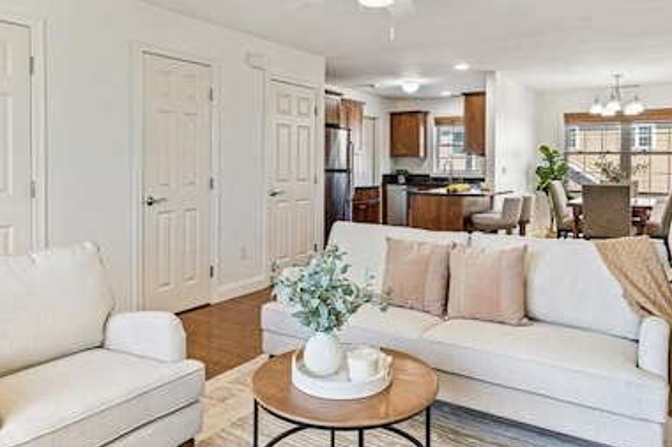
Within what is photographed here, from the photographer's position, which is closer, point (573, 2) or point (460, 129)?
point (573, 2)

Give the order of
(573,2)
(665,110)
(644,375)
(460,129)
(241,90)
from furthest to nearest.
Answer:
(460,129), (665,110), (241,90), (573,2), (644,375)

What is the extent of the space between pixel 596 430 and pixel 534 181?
685 cm

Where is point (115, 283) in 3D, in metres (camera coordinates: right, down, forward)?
(-1.52, 0.40, 3.97)

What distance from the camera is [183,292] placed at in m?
4.51

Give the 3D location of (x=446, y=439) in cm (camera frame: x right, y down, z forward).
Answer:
(48, 93, 253)

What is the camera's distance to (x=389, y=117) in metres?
9.72

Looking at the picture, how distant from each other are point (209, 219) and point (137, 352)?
244cm

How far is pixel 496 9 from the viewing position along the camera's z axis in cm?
388

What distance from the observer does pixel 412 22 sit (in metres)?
4.27

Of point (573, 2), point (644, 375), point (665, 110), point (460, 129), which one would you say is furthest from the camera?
point (460, 129)

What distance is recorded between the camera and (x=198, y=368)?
2.29m

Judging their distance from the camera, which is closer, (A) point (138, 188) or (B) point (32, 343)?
(B) point (32, 343)

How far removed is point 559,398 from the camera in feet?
7.40

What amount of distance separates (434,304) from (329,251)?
0.92m

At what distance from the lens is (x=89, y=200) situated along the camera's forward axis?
372 cm

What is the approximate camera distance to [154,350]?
2.31 m

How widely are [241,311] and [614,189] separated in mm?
3866

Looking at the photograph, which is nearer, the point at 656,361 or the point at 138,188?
the point at 656,361

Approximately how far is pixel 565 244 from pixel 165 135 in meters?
2.94

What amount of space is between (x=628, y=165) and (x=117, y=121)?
7275 mm

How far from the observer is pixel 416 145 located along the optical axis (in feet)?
31.1

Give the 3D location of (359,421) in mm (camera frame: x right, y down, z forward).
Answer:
(74, 588, 1746)
